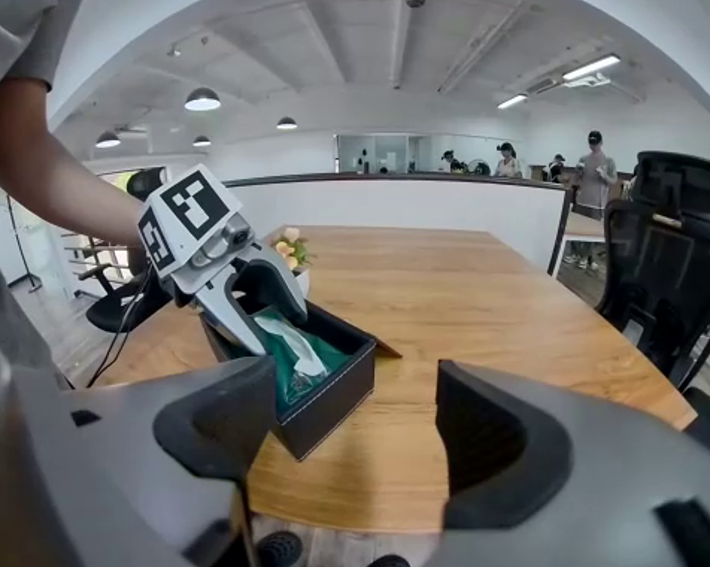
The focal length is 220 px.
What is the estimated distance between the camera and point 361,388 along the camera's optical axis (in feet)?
0.841

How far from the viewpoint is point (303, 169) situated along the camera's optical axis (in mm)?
5488

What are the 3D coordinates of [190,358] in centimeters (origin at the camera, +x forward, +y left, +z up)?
(32.7, 27.0, -13.1)

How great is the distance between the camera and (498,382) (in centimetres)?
6.5

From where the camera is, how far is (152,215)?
0.150m

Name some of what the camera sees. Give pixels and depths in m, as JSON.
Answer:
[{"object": "open black box", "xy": [327, 409], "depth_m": 0.210}]

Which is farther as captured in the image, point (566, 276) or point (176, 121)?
point (176, 121)

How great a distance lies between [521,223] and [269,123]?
6.455 metres

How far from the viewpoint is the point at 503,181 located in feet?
2.867

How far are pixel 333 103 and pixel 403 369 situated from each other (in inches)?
250.68

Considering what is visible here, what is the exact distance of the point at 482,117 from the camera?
443.2 centimetres

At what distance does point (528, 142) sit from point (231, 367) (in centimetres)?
765.0

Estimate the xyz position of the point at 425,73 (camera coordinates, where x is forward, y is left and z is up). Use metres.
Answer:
(3.932, -1.712, 5.017)

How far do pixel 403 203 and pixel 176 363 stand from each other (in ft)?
3.274

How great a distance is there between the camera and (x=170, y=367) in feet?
1.000

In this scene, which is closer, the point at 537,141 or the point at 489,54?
the point at 489,54

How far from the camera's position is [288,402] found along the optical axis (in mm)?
199
